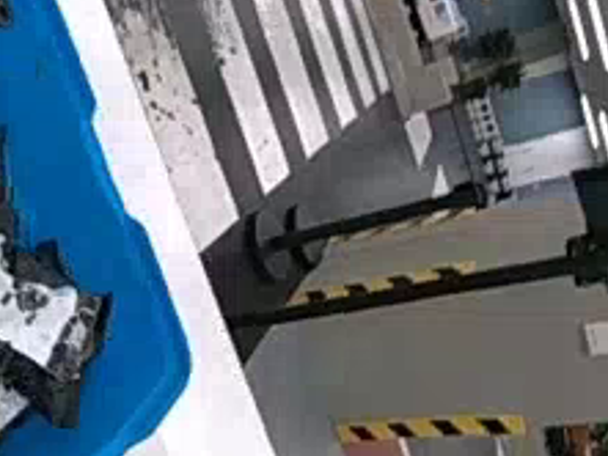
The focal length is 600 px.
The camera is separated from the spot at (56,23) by 37 centimetres.
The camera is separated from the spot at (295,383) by 257 centimetres.
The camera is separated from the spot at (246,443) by 62 centimetres.
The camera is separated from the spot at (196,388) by 57 centimetres.
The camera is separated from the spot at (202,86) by 236 centimetres.
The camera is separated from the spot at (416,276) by 253 centimetres.
